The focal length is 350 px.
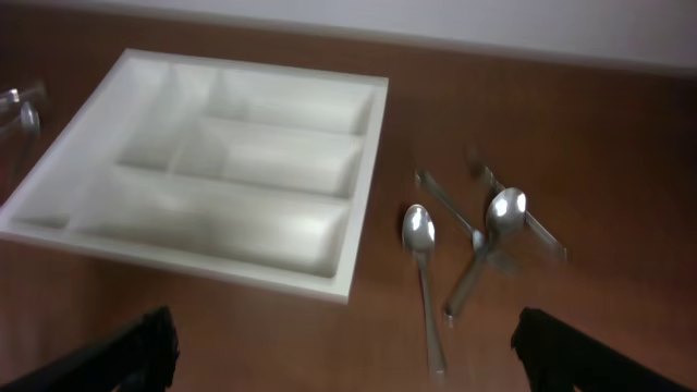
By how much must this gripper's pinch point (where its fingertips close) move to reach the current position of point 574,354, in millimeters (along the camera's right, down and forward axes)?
(47, -2, -23)

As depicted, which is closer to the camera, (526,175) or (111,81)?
(526,175)

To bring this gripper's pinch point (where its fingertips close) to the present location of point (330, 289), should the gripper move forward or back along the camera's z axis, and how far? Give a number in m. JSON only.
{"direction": "forward", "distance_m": 0.268}

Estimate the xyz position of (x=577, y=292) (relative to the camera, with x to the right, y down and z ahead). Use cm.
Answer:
(27.3, 11.5, 41.2)

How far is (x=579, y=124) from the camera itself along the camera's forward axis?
21.64 inches

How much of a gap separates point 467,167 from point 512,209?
0.10 metres

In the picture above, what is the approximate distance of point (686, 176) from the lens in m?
0.50

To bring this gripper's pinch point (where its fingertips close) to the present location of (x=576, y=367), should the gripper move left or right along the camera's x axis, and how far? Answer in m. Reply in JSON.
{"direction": "right", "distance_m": 0.047}

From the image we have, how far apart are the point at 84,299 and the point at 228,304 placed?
0.565 ft

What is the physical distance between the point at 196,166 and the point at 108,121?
0.573ft

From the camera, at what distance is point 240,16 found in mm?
707

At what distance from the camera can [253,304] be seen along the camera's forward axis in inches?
16.15

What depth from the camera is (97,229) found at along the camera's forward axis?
17.43 inches

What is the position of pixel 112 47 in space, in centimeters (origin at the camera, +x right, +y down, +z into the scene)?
(-44.7, -28.3, 67.2)

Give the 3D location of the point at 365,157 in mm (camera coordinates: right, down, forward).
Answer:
(26, -48, 456)

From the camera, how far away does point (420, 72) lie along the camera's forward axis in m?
0.62

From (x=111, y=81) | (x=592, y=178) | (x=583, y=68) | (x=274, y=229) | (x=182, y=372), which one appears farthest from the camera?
(x=583, y=68)

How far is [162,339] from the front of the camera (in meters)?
0.09

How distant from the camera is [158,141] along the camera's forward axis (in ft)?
1.76

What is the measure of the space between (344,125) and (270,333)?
0.32 metres

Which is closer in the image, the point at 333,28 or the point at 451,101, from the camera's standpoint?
the point at 451,101

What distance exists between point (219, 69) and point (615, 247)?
0.61 m

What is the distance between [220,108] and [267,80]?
86 millimetres

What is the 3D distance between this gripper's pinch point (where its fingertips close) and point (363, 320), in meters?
0.32

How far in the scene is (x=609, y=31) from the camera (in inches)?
23.32

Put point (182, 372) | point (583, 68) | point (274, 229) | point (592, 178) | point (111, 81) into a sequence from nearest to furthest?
point (182, 372), point (274, 229), point (592, 178), point (111, 81), point (583, 68)

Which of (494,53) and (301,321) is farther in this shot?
(494,53)
